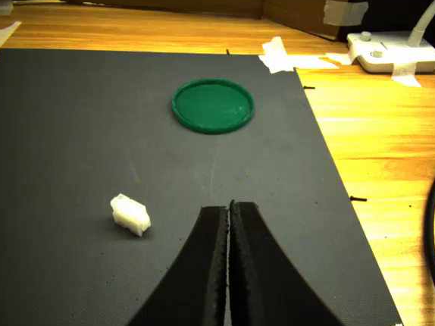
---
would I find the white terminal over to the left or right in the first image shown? left
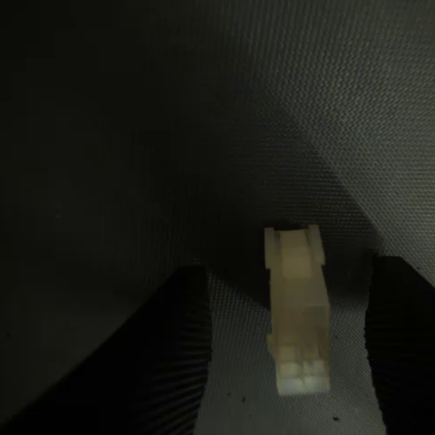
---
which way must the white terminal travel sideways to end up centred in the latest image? left
